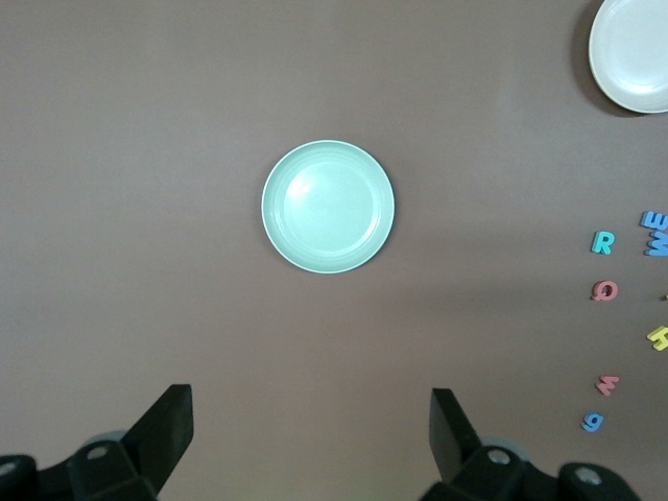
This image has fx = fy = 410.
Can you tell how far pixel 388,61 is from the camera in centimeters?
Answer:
60.1 centimeters.
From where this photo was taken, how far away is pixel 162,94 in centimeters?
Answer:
60.9 centimeters.
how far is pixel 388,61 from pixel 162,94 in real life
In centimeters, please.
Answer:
34.5 centimeters.
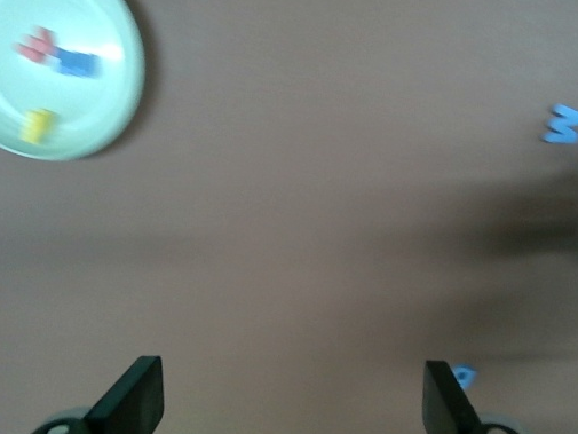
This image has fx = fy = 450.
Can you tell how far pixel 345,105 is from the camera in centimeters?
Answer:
45.1 centimeters.
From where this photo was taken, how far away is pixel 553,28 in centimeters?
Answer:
41.7 centimeters.
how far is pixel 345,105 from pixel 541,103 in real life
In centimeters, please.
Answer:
20.4 centimeters.
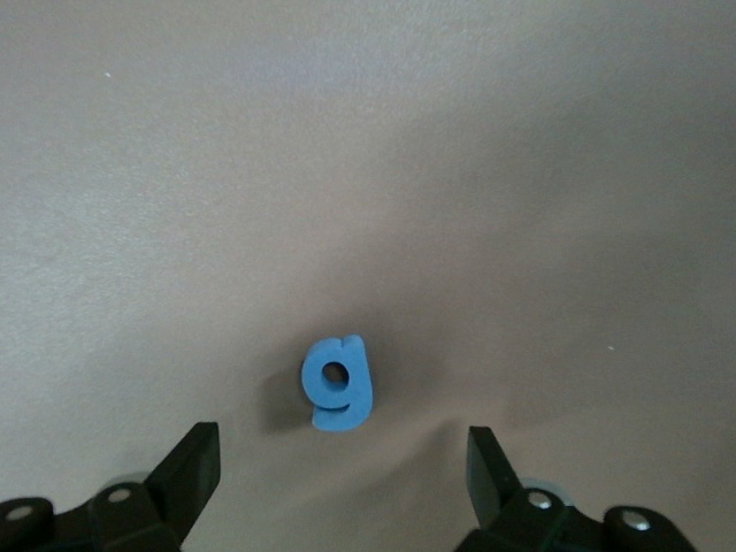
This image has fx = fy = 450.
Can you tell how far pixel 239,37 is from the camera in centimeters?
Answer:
14.0 centimeters.
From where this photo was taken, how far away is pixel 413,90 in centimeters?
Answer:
14.5 centimeters.
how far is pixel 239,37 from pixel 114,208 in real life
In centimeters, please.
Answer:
7.0 centimeters.
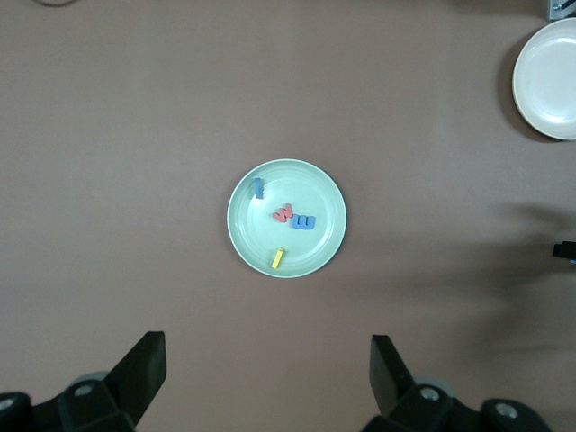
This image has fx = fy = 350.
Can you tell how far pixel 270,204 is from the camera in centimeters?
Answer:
60.2 centimeters.
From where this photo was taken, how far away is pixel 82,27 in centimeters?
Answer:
59.3 centimeters.
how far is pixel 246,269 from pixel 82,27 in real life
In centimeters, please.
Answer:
50.2 centimeters.
